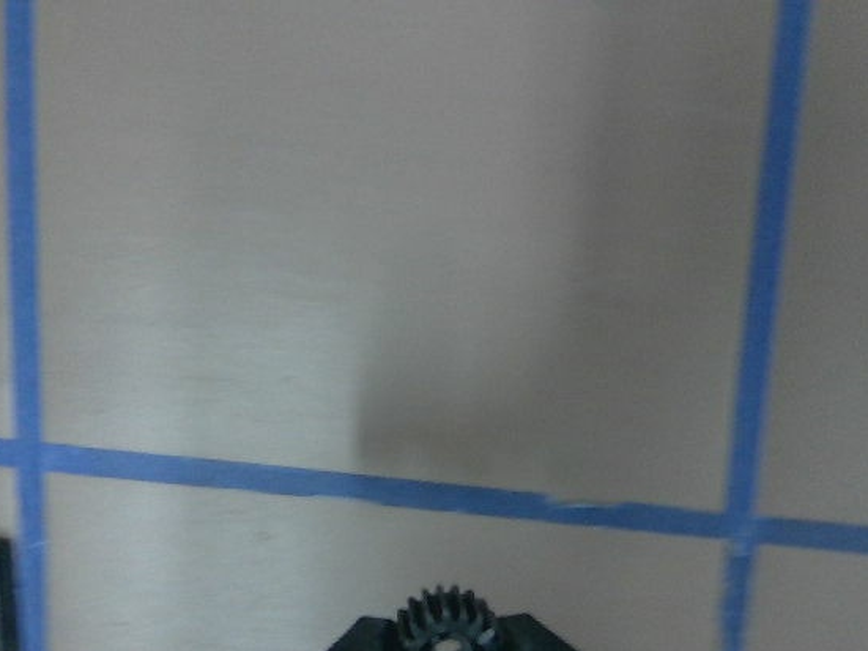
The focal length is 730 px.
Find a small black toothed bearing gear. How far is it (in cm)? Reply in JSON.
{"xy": [449, 637], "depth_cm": 14.6}
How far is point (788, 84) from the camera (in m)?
0.214
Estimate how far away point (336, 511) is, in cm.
24.2
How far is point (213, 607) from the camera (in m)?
0.249
